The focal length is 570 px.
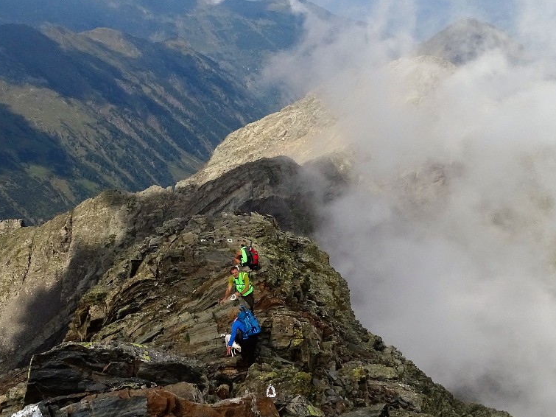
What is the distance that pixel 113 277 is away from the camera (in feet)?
221

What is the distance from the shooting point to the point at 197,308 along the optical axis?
1908 inches

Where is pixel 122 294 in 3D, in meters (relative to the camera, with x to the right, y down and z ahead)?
(-16.31, 9.26, 58.08)

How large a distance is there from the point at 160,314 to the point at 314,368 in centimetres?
1601

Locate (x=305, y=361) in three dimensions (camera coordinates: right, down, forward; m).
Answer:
(1.78, 10.79, 39.88)

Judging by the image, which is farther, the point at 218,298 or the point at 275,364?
the point at 218,298

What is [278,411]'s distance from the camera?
28255 millimetres

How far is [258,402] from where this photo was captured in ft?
90.8

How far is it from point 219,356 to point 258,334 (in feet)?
10.2

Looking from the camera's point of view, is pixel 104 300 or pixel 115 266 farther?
pixel 115 266

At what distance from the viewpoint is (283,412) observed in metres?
28.5

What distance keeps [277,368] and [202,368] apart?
5.29 m

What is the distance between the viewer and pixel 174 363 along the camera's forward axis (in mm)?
32202

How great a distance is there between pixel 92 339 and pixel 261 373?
26.0 metres

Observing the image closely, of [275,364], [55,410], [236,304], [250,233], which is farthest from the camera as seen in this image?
[250,233]

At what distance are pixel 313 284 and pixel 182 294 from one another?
46.1 ft

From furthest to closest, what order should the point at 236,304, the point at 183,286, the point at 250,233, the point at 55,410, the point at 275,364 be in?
the point at 250,233
the point at 183,286
the point at 236,304
the point at 275,364
the point at 55,410

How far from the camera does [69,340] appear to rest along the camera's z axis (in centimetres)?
6220

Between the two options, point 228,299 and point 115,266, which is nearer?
point 228,299

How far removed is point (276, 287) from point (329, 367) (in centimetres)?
1111

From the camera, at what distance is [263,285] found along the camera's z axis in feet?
165

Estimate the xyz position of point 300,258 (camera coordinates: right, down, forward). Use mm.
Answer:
(2327, 6014, 64880)

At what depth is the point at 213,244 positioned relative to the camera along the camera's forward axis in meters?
61.5
